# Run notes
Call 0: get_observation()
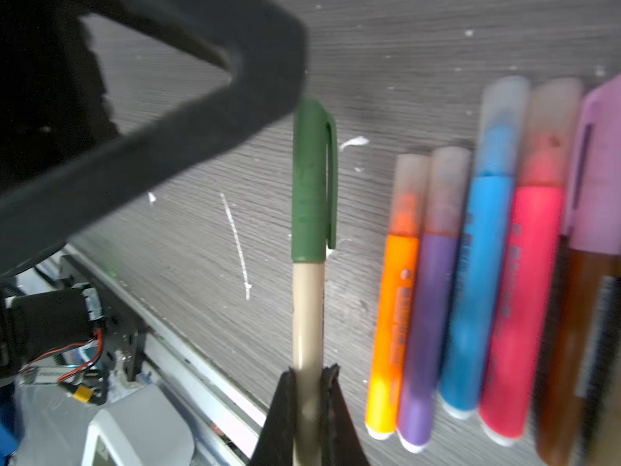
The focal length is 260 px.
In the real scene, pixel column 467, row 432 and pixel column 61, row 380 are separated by 356 mm, point to point.
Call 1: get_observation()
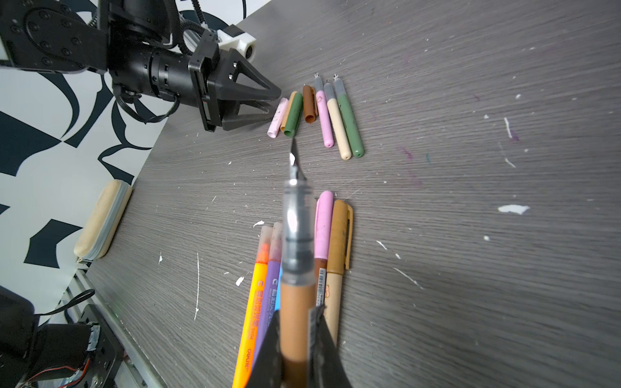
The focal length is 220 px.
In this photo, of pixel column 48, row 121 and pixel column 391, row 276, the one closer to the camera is pixel column 391, row 276.
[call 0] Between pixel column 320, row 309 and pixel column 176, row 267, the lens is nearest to pixel column 320, row 309.
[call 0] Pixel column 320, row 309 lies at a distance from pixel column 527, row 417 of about 106 mm.
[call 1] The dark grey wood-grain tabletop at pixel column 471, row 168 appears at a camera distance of 151 mm.
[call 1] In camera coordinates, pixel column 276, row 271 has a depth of 194 mm.
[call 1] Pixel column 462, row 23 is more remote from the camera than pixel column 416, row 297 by 64 mm.
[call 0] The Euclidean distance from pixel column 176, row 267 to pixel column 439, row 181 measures 220 mm.
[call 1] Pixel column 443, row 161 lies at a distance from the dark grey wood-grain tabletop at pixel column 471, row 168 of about 17 mm.
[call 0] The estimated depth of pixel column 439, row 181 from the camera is 118 mm.
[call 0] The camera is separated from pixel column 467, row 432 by 122 mm.
